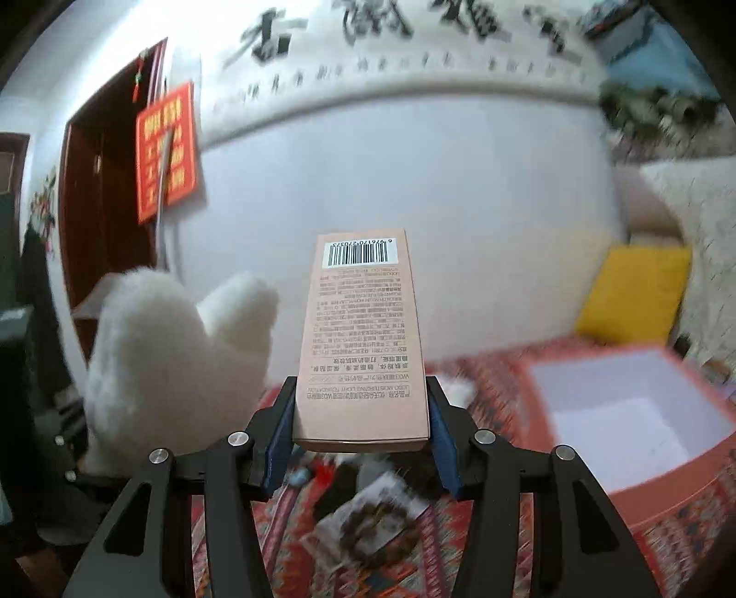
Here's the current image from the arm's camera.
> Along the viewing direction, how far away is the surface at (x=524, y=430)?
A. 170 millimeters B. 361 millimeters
B.
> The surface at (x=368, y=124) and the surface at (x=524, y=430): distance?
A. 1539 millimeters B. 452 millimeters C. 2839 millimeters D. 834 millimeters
D.
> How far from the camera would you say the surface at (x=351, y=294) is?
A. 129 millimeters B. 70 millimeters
A.
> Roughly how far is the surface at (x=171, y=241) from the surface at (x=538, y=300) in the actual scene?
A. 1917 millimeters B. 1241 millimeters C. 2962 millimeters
B.
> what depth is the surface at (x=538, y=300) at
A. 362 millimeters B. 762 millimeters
B.
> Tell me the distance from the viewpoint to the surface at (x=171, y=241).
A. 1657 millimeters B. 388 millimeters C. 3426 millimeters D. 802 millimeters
D.
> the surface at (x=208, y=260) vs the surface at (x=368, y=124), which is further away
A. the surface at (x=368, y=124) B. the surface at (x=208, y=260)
B.
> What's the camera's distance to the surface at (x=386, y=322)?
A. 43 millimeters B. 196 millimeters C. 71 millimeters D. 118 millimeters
D.
